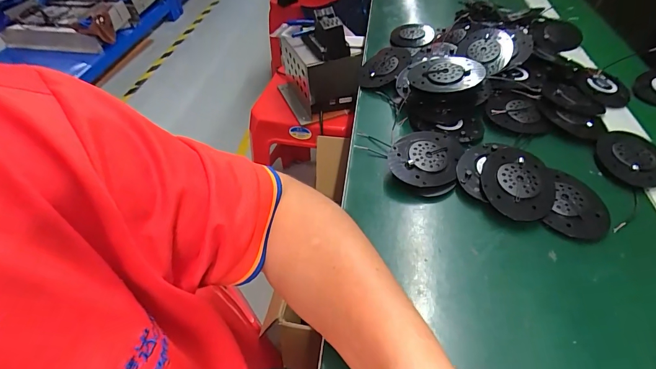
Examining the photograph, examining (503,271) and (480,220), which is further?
(480,220)

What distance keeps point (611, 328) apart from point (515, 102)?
0.863 ft

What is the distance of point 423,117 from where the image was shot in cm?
41.7

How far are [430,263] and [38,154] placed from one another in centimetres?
26.5

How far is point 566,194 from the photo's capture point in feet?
1.048

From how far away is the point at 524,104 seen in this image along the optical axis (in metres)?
0.408

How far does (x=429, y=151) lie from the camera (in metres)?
0.359

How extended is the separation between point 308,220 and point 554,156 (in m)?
0.280

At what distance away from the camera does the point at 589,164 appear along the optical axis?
13.84 inches

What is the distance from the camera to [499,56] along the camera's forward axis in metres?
0.434

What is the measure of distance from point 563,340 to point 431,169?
0.585ft

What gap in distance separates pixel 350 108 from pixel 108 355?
0.763m

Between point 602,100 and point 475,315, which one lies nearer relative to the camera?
point 475,315

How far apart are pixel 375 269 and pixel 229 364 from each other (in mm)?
154

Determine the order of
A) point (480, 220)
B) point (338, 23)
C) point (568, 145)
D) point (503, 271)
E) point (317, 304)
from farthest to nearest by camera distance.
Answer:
point (338, 23)
point (568, 145)
point (480, 220)
point (503, 271)
point (317, 304)

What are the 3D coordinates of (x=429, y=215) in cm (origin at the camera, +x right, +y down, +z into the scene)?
(9.8, 2.9, 32.9)

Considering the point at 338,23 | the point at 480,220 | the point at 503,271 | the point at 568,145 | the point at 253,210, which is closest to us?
the point at 253,210

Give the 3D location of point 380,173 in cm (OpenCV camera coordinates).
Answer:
(5.7, -1.2, 37.2)

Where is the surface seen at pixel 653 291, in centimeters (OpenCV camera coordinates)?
(25.6, 8.4, 26.0)

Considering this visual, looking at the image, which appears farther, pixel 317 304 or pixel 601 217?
pixel 601 217

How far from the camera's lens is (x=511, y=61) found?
1.417ft

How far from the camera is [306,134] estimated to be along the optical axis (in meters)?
0.891

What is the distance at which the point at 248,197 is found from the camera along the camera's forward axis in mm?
254
